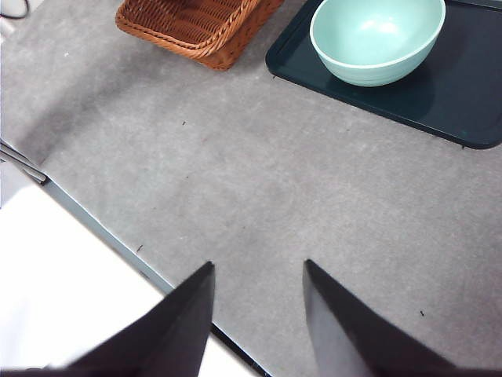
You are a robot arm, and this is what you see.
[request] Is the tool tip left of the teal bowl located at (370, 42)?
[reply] yes
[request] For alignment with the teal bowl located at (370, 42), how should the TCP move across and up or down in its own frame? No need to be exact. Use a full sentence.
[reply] The sideways and vertical offset from the gripper's axis to the teal bowl located at (370, 42) is 5 inches to the right and 3 inches up.
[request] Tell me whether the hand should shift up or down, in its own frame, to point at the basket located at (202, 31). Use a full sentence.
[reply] To aim directly at the basket located at (202, 31), the end effector must shift, in its own frame, up.
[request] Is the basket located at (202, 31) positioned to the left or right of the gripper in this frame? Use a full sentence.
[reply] Aligning the TCP with the basket located at (202, 31) requires a shift to the left.
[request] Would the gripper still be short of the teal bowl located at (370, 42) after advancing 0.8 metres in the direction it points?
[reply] no
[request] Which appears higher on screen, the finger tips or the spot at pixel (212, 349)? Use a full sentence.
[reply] In the photo, the finger tips appear higher than the spot at pixel (212, 349).
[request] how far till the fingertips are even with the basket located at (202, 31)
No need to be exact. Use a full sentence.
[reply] Along the tool axis, the basket located at (202, 31) sits beyond the tool tip by 17 inches.
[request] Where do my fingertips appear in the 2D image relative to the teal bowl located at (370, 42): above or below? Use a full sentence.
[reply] In the 2D image, the fingertips are below the teal bowl located at (370, 42).
